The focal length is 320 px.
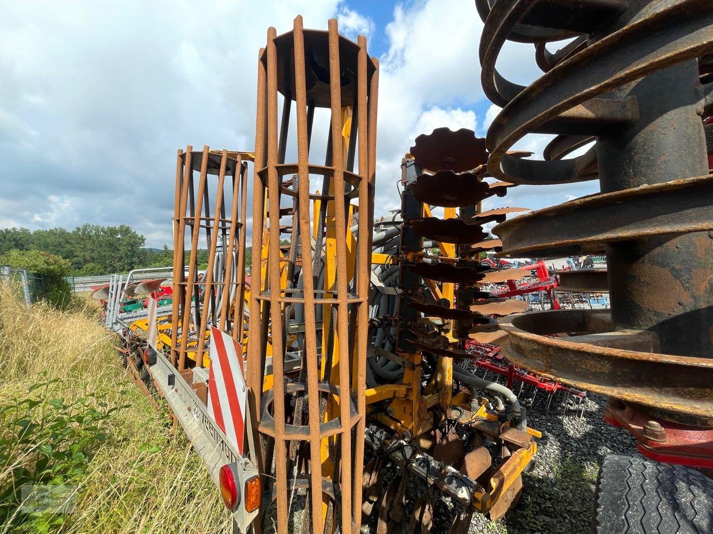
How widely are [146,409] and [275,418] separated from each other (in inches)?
123

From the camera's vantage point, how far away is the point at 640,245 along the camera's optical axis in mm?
813

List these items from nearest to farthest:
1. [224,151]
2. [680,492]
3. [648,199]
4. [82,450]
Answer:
1. [648,199]
2. [680,492]
3. [82,450]
4. [224,151]

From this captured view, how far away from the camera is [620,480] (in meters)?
1.62

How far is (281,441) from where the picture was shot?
5.14 feet

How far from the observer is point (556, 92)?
2.47 feet

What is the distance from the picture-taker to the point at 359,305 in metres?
1.80

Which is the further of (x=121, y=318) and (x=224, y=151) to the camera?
(x=121, y=318)

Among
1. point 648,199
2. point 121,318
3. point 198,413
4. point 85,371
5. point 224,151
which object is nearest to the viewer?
point 648,199

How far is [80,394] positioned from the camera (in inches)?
160

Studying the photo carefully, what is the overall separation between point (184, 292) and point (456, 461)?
3799 mm

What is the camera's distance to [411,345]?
3.12m

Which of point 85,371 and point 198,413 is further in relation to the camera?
point 85,371

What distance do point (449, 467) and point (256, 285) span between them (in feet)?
7.88

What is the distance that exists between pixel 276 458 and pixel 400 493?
1.92 meters

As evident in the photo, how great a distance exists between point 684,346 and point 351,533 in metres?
1.82

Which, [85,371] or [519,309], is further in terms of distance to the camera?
[85,371]

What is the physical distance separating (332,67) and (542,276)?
6211mm

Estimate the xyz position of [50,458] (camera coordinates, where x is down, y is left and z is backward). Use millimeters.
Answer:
(1553, 2472, -2615)

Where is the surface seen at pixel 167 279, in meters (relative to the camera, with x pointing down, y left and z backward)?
(0.33, 5.05, -8.62)

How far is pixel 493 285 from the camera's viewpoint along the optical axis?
1160 centimetres

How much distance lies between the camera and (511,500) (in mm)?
2893

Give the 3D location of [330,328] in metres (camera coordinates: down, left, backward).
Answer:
(0.48, 0.20, -2.50)
